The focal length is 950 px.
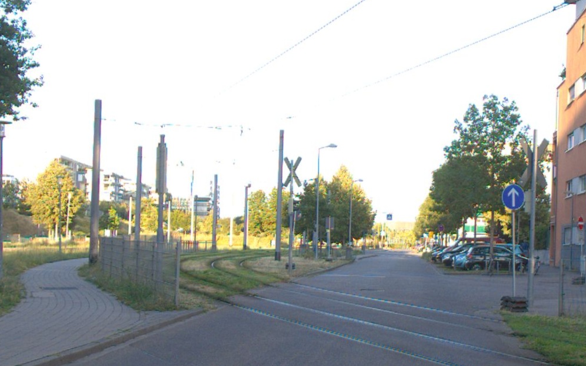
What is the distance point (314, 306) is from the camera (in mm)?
21665

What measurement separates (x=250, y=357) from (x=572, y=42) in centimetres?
5152

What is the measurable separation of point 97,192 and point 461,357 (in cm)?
2737

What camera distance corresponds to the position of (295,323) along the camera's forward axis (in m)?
17.4

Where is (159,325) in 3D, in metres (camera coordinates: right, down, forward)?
(-2.23, 2.26, 15.91)

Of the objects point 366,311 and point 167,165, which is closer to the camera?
point 366,311

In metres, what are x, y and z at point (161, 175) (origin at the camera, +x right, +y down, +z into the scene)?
(-3.18, -0.17, 23.22)

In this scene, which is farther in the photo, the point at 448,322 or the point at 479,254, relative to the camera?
the point at 479,254

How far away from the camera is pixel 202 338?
14396 mm

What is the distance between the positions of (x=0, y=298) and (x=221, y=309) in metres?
4.37

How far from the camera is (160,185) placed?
23185 millimetres

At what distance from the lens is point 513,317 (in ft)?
62.2

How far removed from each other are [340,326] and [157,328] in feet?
10.6

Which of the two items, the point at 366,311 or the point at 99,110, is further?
the point at 99,110

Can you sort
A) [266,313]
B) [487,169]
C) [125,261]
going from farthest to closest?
[487,169] → [125,261] → [266,313]

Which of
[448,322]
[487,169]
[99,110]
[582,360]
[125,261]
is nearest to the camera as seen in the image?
[582,360]

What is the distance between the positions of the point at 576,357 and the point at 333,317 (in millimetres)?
7193

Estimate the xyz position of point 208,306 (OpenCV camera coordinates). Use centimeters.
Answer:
(-177, 248, 1999)

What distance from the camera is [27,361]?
10.9 metres

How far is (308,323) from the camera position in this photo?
17.6 m

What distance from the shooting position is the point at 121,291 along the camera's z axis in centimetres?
2312

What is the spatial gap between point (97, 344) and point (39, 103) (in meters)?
22.1

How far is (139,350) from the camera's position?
42.3ft
